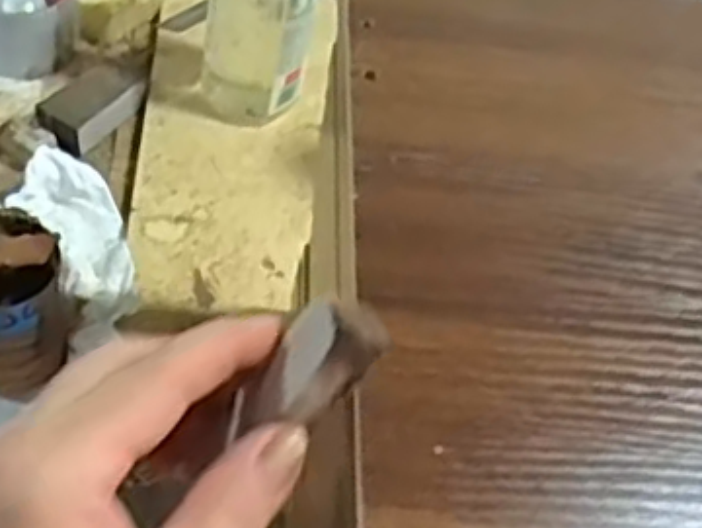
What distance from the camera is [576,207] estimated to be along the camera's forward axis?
376 millimetres

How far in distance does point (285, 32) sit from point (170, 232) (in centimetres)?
14.5

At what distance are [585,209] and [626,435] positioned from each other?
0.092 metres

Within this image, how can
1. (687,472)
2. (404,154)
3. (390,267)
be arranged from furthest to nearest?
(404,154) → (390,267) → (687,472)

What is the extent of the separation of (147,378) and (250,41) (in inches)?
18.54

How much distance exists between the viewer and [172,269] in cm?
63.7

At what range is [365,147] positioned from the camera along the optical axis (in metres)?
0.375

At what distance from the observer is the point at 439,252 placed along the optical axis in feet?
1.138

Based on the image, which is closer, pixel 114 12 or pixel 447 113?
pixel 447 113

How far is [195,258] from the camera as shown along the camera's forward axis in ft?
2.121

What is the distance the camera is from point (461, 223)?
1.174 feet

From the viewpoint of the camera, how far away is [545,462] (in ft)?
0.986

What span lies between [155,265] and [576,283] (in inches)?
13.35

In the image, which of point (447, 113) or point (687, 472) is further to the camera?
point (447, 113)

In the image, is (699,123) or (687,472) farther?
(699,123)

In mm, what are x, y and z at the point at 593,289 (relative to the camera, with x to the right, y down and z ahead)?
(75, 8, 351)

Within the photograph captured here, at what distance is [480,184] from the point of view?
0.373 m

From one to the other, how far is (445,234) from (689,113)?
0.126 m

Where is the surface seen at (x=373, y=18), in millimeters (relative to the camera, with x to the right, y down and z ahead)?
(9, -96, 428)

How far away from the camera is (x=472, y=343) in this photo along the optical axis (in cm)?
32.6

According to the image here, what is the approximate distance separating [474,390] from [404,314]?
1.24 inches

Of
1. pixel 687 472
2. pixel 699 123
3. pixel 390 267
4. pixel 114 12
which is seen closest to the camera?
pixel 687 472

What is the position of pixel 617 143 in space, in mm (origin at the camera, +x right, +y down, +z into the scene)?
(94, -43, 401)
